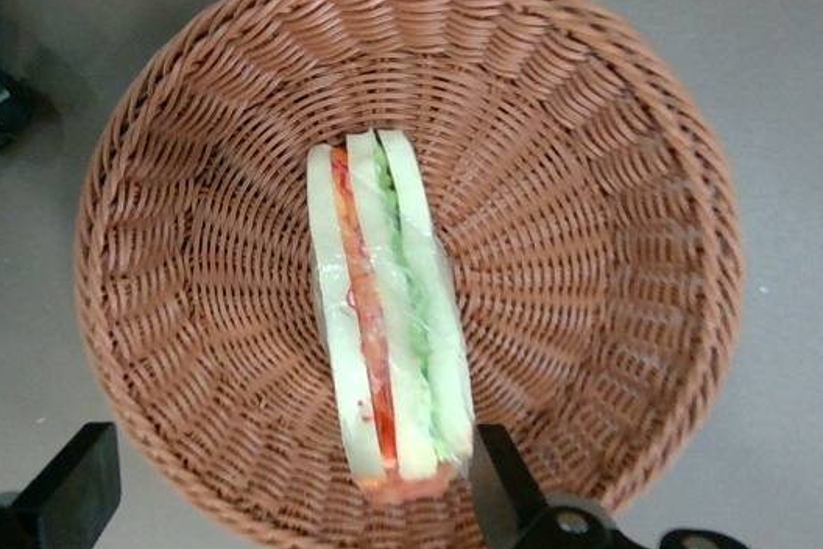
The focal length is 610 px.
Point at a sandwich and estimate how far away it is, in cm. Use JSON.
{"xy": [388, 312], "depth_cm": 22.7}
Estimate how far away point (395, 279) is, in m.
0.23
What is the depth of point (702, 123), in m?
0.24
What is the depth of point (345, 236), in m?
0.25
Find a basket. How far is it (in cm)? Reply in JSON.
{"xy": [575, 169], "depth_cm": 28.6}
